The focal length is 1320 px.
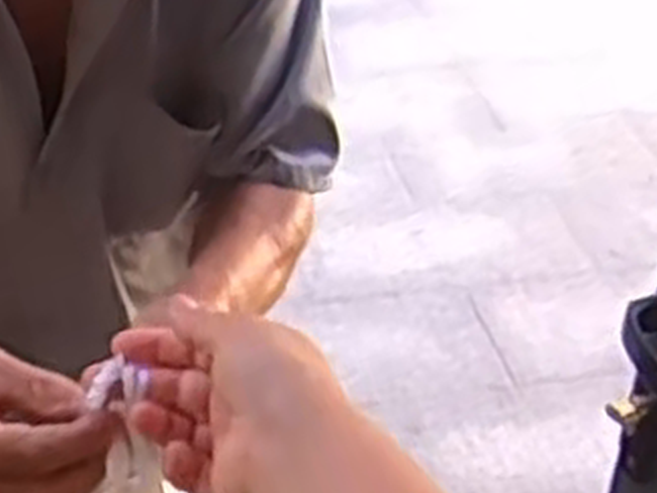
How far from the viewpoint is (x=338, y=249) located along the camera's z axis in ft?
8.85

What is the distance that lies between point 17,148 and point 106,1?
10.8cm

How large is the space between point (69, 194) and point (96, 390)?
0.960ft

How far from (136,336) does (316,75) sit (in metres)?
0.33

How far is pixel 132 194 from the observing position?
34.51 inches

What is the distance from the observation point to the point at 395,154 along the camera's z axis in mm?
2896

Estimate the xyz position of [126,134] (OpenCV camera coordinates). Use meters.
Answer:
(-0.131, -0.073, 0.856)

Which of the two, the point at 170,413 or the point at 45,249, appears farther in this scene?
the point at 45,249

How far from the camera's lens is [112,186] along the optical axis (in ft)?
2.87

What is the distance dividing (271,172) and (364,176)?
198.5 cm

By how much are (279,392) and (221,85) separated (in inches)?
15.29

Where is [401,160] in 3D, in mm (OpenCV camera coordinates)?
(155, -184, 2872)

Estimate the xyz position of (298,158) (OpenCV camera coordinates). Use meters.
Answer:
(-0.020, -0.058, 0.881)

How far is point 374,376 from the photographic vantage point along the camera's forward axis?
2396 mm

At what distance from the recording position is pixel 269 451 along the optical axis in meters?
0.51

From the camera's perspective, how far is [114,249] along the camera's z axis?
3.069 feet

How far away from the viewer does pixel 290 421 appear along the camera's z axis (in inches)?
20.14

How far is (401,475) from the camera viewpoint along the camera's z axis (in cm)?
47.4

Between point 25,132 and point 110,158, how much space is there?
60mm
